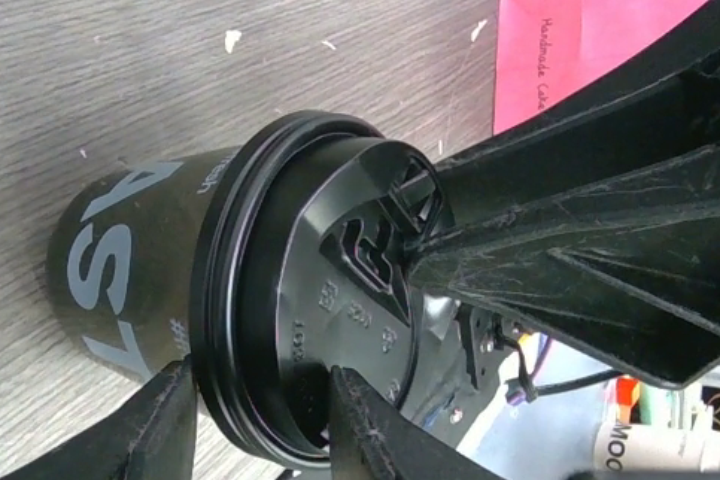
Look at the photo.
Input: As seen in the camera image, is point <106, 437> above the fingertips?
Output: no
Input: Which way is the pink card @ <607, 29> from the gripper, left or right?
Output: right
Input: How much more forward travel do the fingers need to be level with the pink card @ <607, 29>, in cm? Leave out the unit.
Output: 30
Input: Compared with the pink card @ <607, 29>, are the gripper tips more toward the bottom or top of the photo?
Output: bottom
